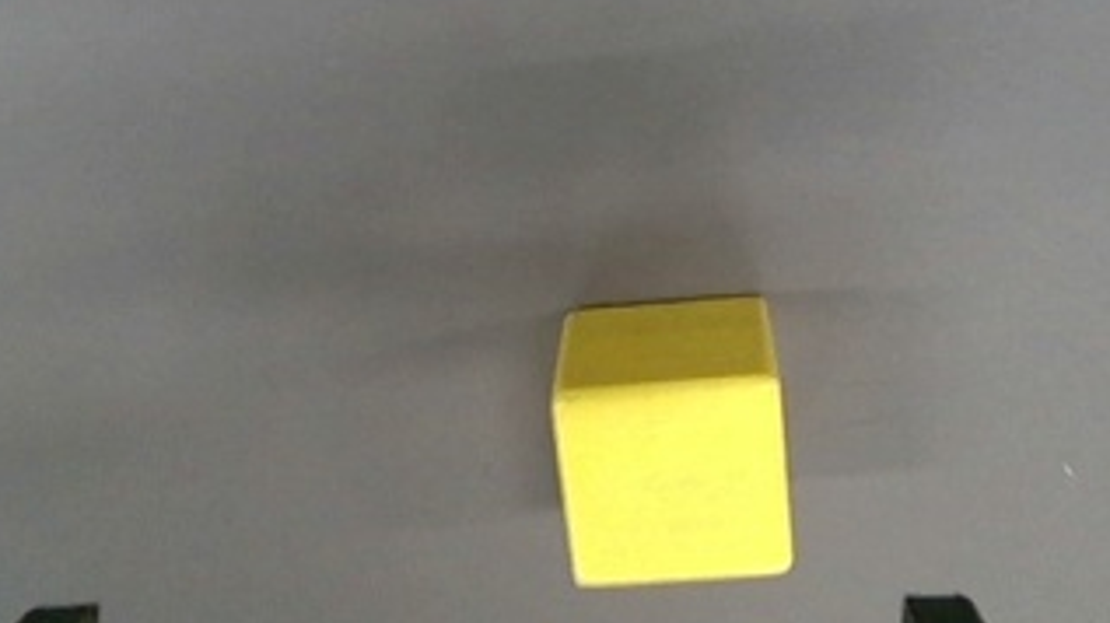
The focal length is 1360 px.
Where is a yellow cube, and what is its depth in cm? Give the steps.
Position in the image: (667, 386)
Endpoints: (660, 306), (680, 578)
Span in pixels = √((680 - 660)² + (578 - 306)²) = 273 px
Real span ≈ 6.4 cm
Depth = focal length · real span / span in pixels = 1360 · 6.4 / 273 = 31.9 cm
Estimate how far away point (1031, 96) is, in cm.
32.3
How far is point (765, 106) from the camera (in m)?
0.327
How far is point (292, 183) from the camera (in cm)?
33.9
